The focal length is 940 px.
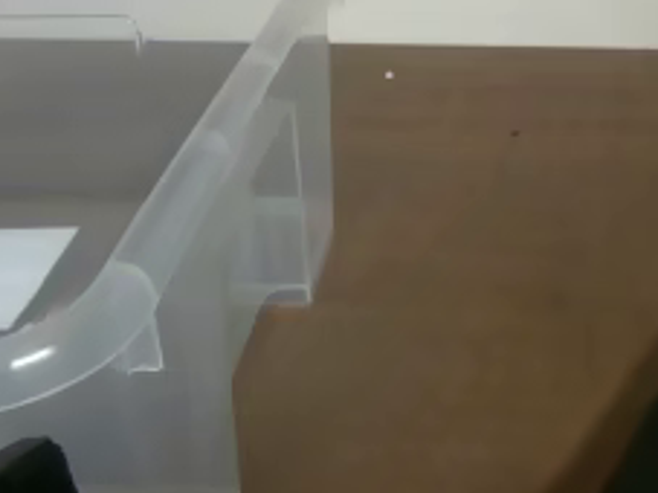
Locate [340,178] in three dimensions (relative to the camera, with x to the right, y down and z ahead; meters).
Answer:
(0.008, -0.036, 0.494)

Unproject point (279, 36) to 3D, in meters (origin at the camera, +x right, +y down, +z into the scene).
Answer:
(-0.015, -0.068, 0.307)

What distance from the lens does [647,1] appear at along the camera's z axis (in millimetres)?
564

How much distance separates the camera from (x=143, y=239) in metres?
0.215

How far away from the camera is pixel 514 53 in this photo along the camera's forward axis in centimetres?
59.7

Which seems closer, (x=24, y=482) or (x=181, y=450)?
(x=24, y=482)

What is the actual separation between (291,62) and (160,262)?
13.2 cm

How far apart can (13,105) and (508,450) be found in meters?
0.280

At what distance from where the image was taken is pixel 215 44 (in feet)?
1.375

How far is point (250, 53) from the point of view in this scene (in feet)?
0.951

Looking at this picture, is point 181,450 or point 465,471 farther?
point 465,471

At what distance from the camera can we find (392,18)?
2.028ft

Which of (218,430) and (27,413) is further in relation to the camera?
(218,430)

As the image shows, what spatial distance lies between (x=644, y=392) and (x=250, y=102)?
7.22 inches

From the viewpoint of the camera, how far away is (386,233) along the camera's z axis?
44.9 centimetres

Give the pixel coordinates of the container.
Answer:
(157, 308)

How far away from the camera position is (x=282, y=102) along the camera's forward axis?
321 mm

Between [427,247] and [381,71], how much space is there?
195 mm
